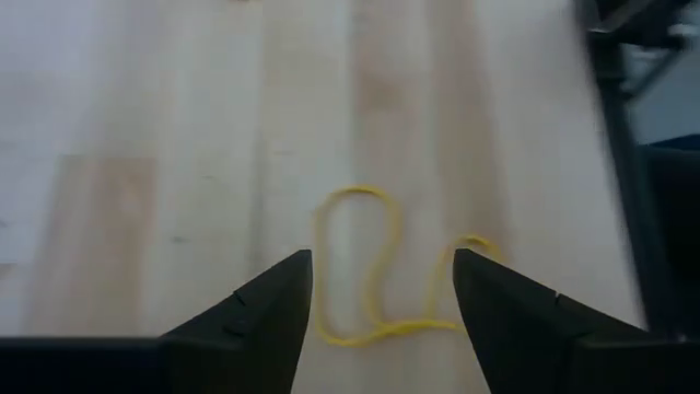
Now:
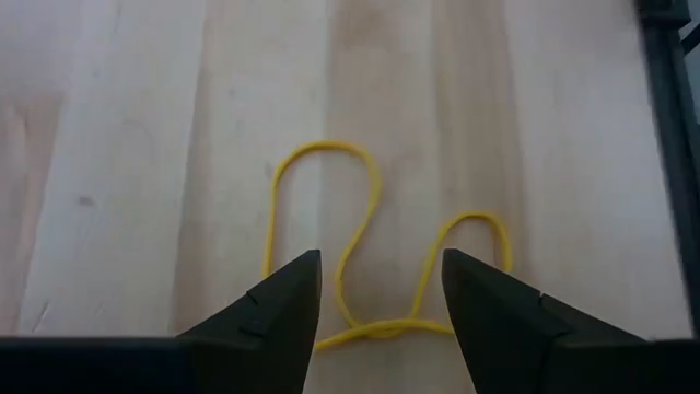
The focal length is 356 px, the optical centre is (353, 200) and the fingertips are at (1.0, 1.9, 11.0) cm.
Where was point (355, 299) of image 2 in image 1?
[383, 307]
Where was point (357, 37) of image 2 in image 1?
[374, 104]
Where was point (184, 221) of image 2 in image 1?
[250, 253]
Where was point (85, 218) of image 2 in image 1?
[177, 252]
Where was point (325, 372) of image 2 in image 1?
[361, 362]
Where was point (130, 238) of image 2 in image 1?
[211, 266]
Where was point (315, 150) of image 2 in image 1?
[347, 194]
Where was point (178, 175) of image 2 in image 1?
[244, 217]
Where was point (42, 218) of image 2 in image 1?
[146, 252]
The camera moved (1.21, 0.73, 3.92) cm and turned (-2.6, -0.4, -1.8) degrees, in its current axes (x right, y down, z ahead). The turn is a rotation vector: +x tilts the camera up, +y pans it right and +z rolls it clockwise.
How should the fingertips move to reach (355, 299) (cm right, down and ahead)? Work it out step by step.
Match in image 1: (383, 307)
Lens distortion: small
Corrected for the turn = (383, 307) rotated by (2.6, 0.4, 1.8) degrees = (382, 291)
Parallax in x = 382 - 355 = 27 px
Pixels from centre = 382 - 353 = 29 px
Depth = (focal length * move right - pixels from centre * move ahead) / parallax = (356 * 1.21 - 29 * 3.92) / 27 = (430.76 - 113.68) / 27 = 317.08 / 27 = 11.7 cm
Right of the camera = (x - centre x) * depth / focal length = (355 - 353) * 11.7 / 356 = 0.1 cm
Down from the camera = (y - centre y) * depth / focal length = (299 - 200) * 11.7 / 356 = 3.3 cm
From the fingertips = (right, down, depth) - fingertips = (0.1, 3.3, 11.7) - (1.0, 1.9, 11.0) = (-0.9, 1.4, 0.7) cm
Between the fingers? maybe
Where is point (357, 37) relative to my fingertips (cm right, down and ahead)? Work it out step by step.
Match in image 1: (374, 104)
Lens distortion: small
Corrected for the turn = (374, 104) rotated by (2.6, 0.4, 1.8) degrees = (380, 87)
Parallax in y = 87 - 37 = 50 px
Pixels from centre = 87 - 200 = -113 px
Depth = (focal length * move down - pixels from centre * move ahead) / parallax = (356 * 0.73 - (-113) * 3.92) / 50 = (259.88 - (-442.96)) / 50 = 702.84 / 50 = 14.1 cm
Right of the camera = (x - centre x) * depth / focal length = (357 - 353) * 14.1 / 356 = 0.2 cm
Down from the camera = (y - centre y) * depth / focal length = (37 - 200) * 14.1 / 356 = -6.5 cm
From the fingertips = (right, down, depth) - fingertips = (0.2, -6.5, 14.1) - (1.0, 1.9, 11.0) = (-0.8, -8.4, 3.1) cm
Between the fingers? no
